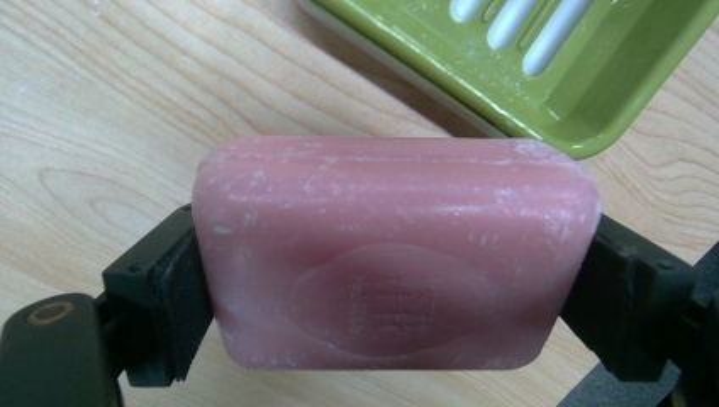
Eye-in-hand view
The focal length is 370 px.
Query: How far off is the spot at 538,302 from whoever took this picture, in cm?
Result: about 7.2cm
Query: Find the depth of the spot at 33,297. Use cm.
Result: about 16.4cm
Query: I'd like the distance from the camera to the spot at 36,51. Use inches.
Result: about 5.3in
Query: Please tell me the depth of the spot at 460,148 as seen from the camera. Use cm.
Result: about 6.9cm
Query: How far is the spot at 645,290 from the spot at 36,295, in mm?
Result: about 220mm
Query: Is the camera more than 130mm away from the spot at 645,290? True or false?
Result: false
